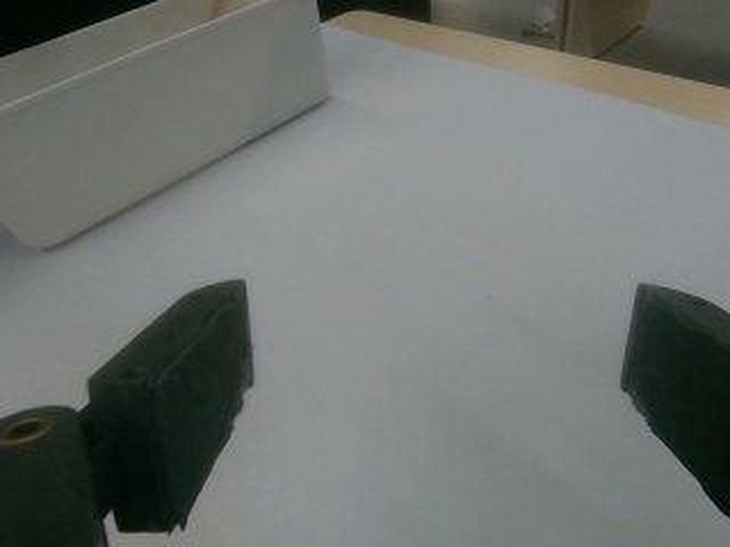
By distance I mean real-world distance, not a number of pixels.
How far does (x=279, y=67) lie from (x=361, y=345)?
0.802 ft

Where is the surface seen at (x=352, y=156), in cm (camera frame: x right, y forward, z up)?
(-0.8, 36.5, 8.6)

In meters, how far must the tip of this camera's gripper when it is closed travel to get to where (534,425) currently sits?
0.119

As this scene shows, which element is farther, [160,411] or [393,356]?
[393,356]

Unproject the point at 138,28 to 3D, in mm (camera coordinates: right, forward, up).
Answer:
(-186, 416, 202)

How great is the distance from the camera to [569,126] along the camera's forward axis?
0.348 metres

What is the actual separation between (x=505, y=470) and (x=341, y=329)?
0.342 feet

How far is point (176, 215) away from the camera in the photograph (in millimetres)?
348

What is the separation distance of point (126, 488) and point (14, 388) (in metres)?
0.247

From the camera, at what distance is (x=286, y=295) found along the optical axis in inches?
10.94

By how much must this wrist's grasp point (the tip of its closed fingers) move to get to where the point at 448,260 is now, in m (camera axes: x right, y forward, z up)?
(0.032, 0.162, 0.013)

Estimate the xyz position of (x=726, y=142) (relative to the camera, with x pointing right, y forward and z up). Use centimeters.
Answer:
(23.4, 30.5, 8.5)

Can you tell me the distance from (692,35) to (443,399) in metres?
2.279

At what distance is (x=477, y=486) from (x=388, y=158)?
237 mm

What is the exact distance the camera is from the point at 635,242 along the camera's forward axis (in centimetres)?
26.0

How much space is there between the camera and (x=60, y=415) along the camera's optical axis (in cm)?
6.5

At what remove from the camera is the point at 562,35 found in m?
1.641

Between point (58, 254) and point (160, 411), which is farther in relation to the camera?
point (58, 254)

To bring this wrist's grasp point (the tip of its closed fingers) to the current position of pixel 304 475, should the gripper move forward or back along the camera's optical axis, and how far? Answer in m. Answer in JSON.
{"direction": "forward", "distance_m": 0.093}

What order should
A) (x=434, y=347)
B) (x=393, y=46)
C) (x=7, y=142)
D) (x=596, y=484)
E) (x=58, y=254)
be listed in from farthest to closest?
(x=393, y=46)
(x=58, y=254)
(x=7, y=142)
(x=434, y=347)
(x=596, y=484)

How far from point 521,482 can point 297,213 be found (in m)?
0.212

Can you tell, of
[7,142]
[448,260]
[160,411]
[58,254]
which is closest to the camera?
[160,411]

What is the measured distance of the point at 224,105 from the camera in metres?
0.368

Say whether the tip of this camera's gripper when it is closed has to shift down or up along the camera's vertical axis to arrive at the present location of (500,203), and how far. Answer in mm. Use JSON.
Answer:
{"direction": "up", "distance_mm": 49}

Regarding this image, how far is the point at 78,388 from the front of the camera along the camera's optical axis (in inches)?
10.05

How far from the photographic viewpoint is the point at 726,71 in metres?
1.634

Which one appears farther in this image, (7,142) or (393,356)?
(7,142)
